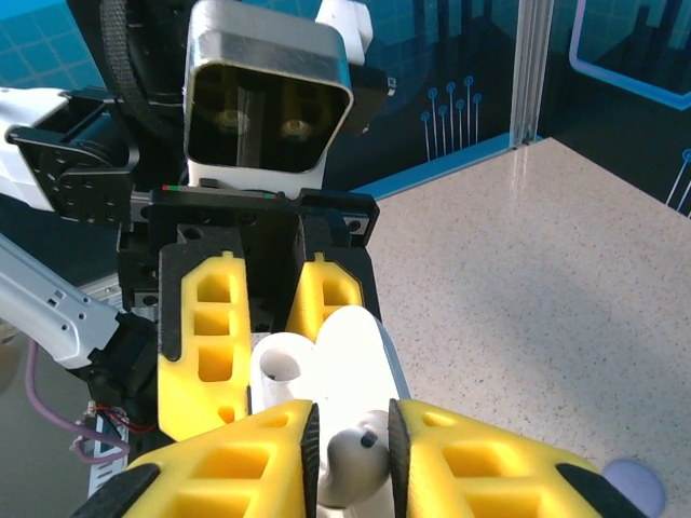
what is distance between the spot at (x=381, y=183) and the spot at (x=238, y=157)
Measure in inches. No need to be exact. Leave out the unit.
28
Quick check: how far is the spot at (x=281, y=296) from the spot at (x=382, y=355)? Measure in inches. No need to be exact. Leave out the unit.
3
Which is farther from the spot the photo was taken from, the spot at (x=281, y=296) or the spot at (x=381, y=183)?
spot at (x=381, y=183)
Tell me which of the spot at (x=238, y=157) and the spot at (x=382, y=355) is more distant from the lens.
spot at (x=238, y=157)
I'd like the distance from the camera to the spot at (x=414, y=21). Measure in inches. No need to be exact. Leave out the unit.
27
If you measured straight from the spot at (x=414, y=21) to the spot at (x=432, y=275) with a ruler, what would you get? Measure in inches. No need to be exact. Leave out the unit.
16
Distance from camera: which is greater, the spot at (x=490, y=146) or the spot at (x=432, y=275)?
spot at (x=490, y=146)
